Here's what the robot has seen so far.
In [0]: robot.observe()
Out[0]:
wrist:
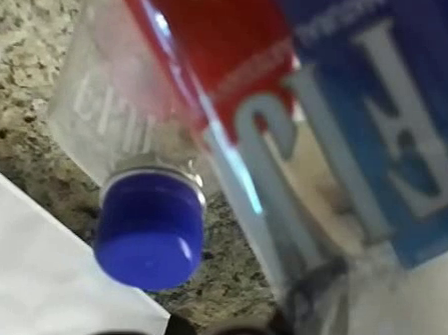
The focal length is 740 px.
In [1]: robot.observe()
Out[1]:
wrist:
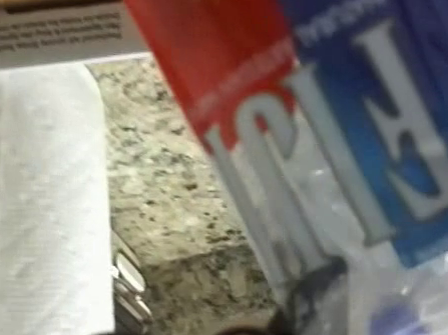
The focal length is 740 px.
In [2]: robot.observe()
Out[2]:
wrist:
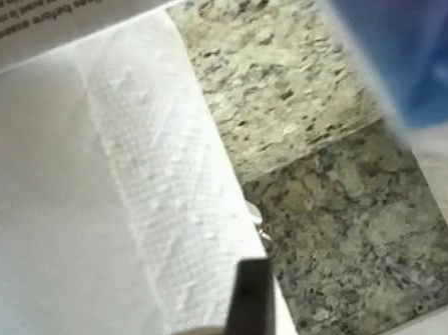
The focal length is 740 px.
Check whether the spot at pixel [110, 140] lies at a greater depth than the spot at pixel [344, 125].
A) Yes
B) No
B
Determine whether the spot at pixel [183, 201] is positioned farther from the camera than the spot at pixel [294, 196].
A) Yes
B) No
B
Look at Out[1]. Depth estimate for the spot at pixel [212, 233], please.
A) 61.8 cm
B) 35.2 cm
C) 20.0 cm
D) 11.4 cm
A
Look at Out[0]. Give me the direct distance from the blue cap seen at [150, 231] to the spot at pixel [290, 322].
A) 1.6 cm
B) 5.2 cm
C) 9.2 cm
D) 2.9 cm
C
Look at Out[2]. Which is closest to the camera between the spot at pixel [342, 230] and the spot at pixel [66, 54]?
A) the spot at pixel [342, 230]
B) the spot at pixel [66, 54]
B
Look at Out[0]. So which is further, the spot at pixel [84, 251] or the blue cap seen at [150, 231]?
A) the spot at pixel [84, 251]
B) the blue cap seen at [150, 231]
A
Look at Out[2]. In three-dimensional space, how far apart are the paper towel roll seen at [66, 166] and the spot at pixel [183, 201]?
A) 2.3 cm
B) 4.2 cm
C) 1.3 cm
B
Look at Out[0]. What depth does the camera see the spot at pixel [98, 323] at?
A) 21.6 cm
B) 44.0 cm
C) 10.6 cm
B
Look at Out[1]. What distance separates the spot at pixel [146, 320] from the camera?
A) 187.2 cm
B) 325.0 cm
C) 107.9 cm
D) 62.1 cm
D
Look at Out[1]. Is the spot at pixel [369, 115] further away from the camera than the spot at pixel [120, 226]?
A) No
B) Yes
A
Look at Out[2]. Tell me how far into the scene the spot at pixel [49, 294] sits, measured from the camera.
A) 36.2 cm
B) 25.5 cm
B
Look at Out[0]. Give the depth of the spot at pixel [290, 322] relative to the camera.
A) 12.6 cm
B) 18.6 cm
A
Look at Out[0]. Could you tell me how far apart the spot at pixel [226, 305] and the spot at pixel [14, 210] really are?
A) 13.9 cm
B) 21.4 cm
B
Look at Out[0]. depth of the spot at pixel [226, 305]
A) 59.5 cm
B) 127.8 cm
A
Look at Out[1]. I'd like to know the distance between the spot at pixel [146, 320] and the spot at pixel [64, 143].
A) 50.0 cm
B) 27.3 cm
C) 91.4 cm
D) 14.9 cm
B
